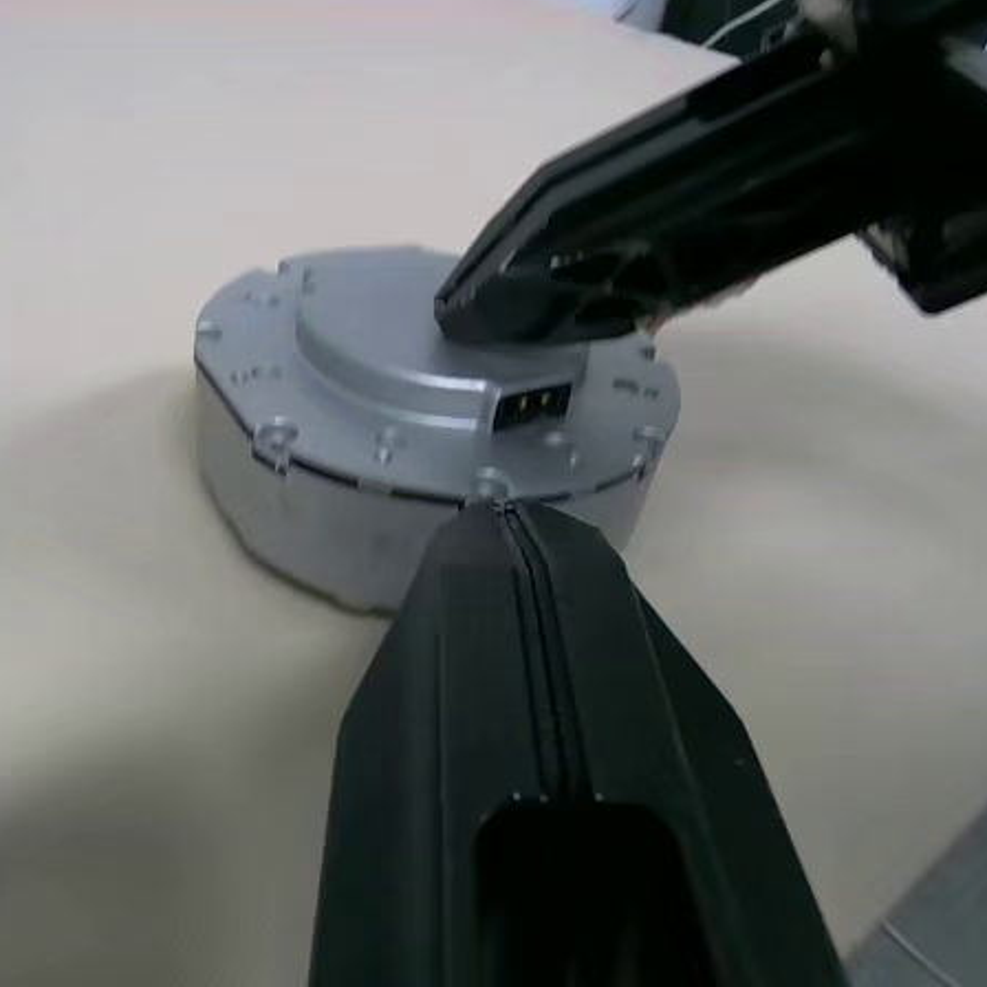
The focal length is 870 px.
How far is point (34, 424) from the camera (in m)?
0.18
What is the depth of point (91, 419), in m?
0.18
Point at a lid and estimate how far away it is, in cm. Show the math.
Location: (391, 384)
Endpoints: (196, 342), (677, 408)
Size in the image = √((677 - 196)² + (408 - 342)²) = 486 px
Actual size ≈ 8.5 cm
Distance = focal length · actual size / size in the image = 870 · 8.5 / 486 = 15.2 cm
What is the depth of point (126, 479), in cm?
17.2
